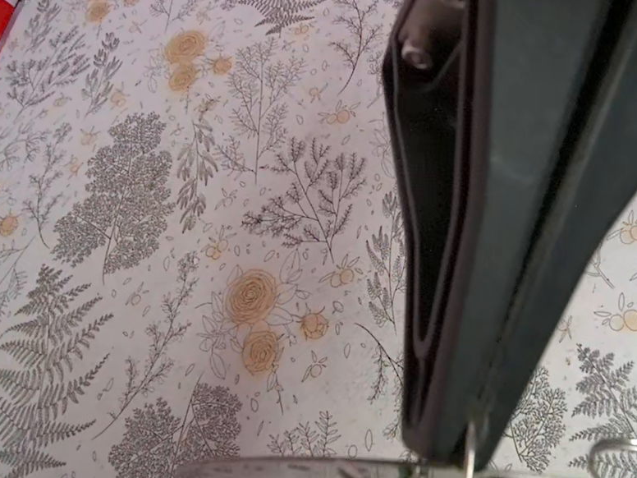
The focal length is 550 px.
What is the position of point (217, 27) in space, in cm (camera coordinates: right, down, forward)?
(-9.5, -19.8, 57.8)

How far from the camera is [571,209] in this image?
0.226 ft

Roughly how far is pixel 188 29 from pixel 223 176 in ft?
0.635

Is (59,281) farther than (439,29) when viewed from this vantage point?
Yes

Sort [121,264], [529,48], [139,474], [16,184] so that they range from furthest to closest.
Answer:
[16,184] > [121,264] > [139,474] > [529,48]

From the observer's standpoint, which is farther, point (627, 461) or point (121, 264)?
point (121, 264)

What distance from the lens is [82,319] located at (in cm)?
46.7

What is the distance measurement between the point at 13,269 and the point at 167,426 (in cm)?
20.7

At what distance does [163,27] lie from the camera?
0.606 meters

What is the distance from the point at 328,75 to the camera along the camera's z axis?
49.6 cm

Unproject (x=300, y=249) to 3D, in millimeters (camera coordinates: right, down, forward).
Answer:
(-10, 7, 425)

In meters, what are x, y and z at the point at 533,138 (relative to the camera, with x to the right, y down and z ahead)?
(0.028, -0.012, 0.067)

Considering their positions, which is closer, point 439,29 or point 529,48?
point 529,48

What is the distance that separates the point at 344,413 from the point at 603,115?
0.314m

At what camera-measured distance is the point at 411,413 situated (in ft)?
0.282

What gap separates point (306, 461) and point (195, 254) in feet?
0.587

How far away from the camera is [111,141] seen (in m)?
0.551

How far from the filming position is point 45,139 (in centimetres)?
58.3

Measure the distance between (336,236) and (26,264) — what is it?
0.263 m

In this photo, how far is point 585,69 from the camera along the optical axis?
0.067 m

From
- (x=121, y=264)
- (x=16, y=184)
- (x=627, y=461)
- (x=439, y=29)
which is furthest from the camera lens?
(x=16, y=184)

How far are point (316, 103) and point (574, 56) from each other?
43.0 cm

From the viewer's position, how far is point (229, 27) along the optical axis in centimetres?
57.2
